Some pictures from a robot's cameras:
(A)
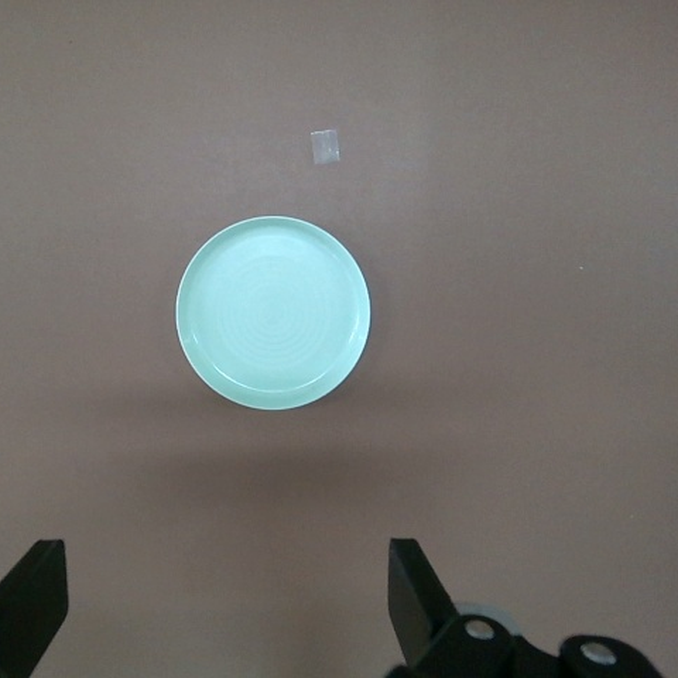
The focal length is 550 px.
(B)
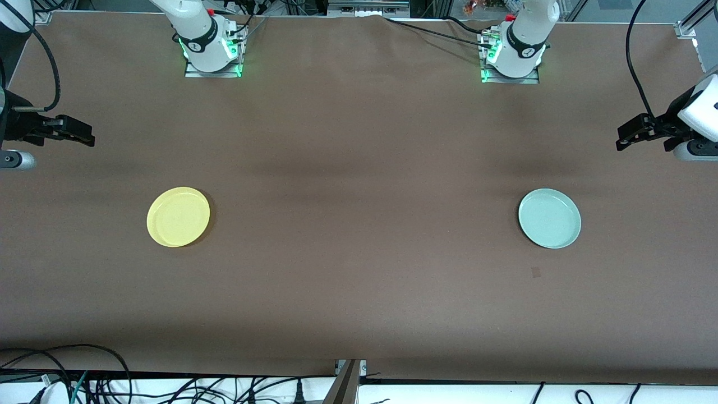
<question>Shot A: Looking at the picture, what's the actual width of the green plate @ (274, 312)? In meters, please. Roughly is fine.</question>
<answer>0.19 m</answer>
